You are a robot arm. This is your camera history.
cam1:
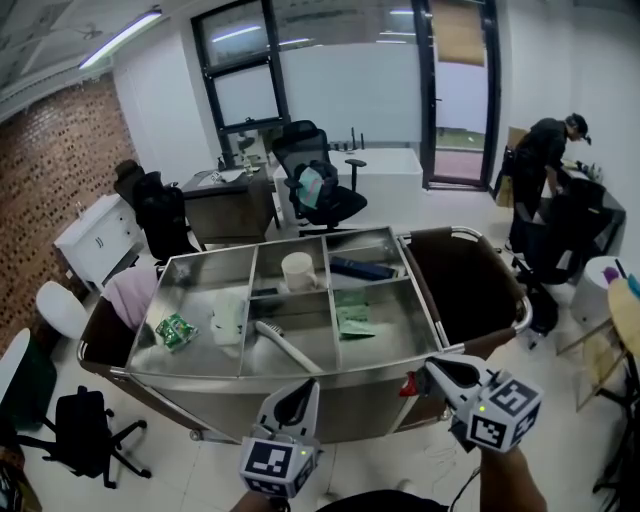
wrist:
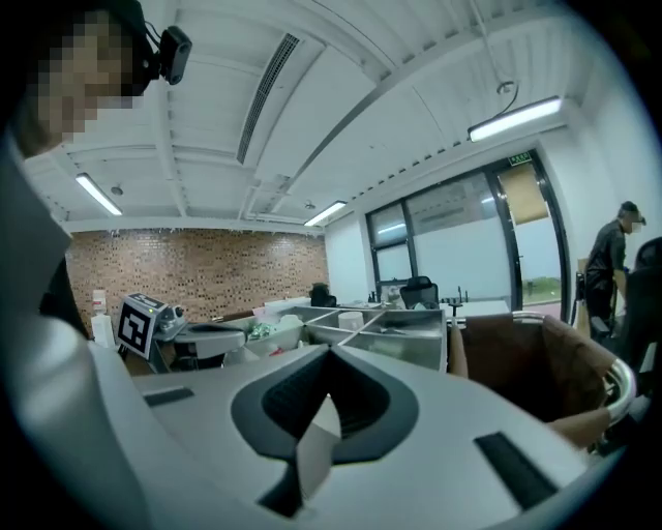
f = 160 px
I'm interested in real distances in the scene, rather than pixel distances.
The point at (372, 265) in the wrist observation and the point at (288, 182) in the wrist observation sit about 2.34m from each other.
